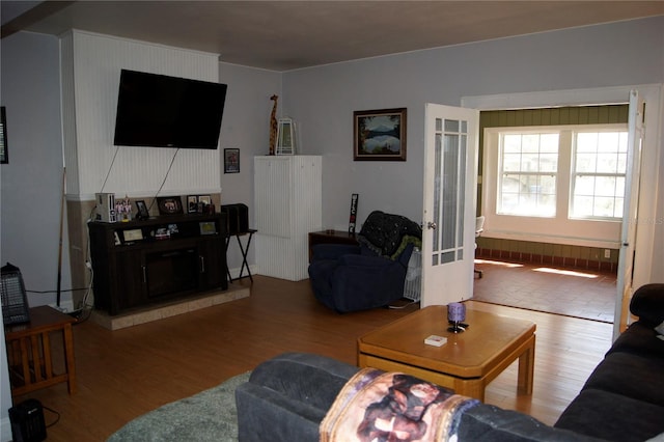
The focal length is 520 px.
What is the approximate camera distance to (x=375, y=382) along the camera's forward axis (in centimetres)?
146

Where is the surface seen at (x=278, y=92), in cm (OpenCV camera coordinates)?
(-73, -174, 705)

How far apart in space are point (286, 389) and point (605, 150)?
7.30 m

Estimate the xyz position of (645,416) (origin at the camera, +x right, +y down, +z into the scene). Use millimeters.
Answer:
(1300, 810, 2148)

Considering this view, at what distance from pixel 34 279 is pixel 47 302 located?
0.27 metres

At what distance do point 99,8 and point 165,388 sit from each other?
2957mm

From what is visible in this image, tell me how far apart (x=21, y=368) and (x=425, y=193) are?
11.4 ft

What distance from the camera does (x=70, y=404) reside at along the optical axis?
330cm

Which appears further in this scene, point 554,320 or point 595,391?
point 554,320

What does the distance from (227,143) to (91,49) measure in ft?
6.42

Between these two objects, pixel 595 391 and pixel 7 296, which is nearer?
pixel 595 391

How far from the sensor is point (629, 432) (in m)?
2.03

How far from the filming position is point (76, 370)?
3.79 metres

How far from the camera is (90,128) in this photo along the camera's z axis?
16.2ft

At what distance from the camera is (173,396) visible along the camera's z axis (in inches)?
132

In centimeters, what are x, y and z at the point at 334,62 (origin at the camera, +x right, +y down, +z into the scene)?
(3, -197, 646)

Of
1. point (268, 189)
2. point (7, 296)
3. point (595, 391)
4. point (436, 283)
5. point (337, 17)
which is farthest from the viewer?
point (268, 189)

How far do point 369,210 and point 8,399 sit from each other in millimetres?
4298

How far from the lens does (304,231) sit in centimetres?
661

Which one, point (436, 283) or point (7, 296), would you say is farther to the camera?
point (436, 283)

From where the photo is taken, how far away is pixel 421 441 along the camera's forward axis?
4.26 ft

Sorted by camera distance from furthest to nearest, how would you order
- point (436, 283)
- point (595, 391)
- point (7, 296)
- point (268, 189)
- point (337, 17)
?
point (268, 189) → point (436, 283) → point (337, 17) → point (7, 296) → point (595, 391)

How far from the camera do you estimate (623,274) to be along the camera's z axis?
4016 millimetres
